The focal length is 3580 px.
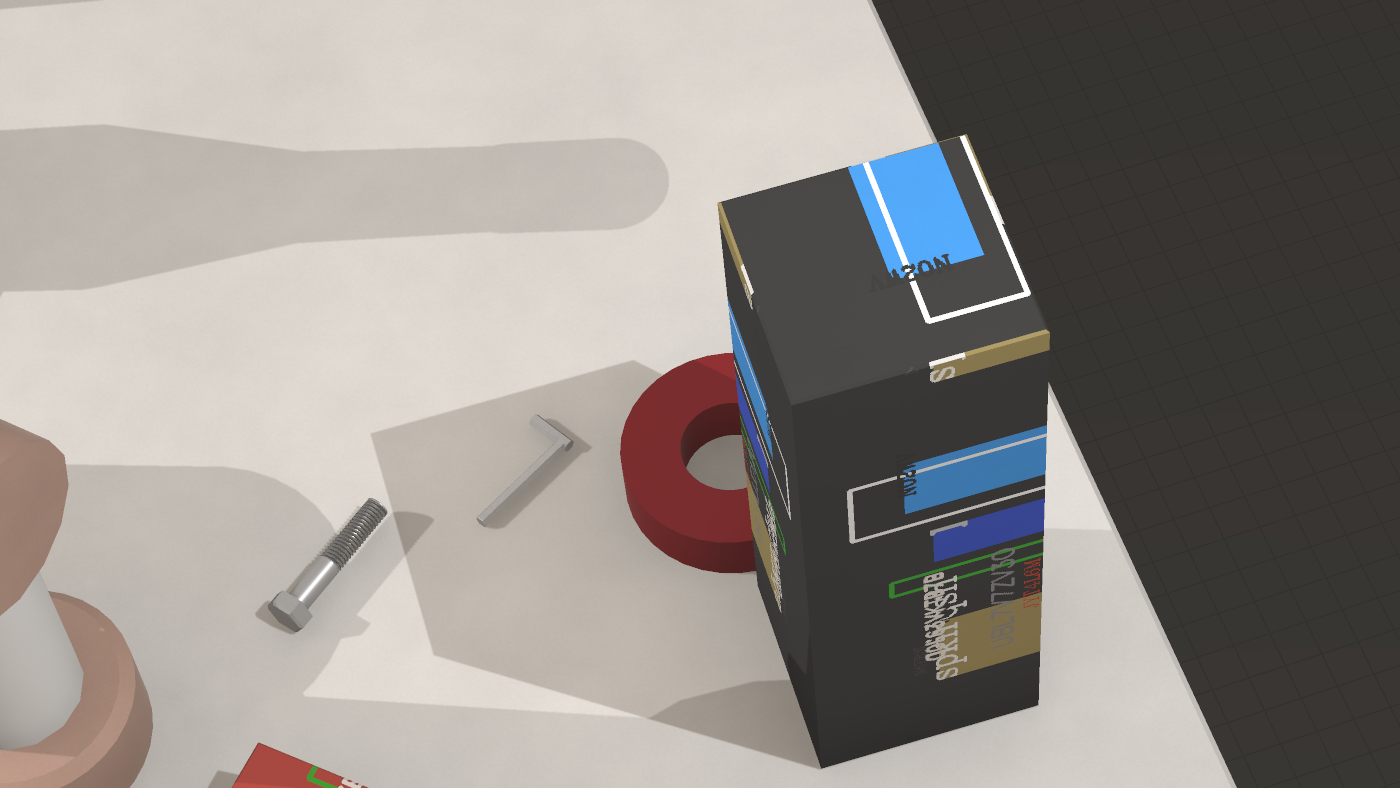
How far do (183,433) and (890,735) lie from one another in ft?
0.84

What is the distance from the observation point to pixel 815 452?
926 mm

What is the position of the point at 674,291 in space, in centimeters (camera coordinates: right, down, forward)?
(-0.8, -3.4, 117.3)

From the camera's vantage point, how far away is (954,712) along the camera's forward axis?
1070 millimetres

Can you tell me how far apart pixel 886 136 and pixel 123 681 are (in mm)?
320

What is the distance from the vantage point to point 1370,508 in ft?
6.12

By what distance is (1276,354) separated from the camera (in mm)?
1921

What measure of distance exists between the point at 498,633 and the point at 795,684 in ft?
0.32

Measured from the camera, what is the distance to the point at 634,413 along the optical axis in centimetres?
112.6

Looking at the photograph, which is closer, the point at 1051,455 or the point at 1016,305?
the point at 1016,305

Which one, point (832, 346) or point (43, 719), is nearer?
point (832, 346)

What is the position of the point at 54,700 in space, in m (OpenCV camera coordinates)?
(-0.189, 0.090, 1.050)

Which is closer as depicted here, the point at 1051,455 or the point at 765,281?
the point at 765,281

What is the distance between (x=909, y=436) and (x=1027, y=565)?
0.09m

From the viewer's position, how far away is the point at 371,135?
47.88 inches

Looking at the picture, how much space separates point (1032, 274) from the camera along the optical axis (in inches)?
77.15

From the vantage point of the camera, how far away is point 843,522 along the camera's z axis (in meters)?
0.96

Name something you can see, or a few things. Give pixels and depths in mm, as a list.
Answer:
- box [892, 444]: 933 mm
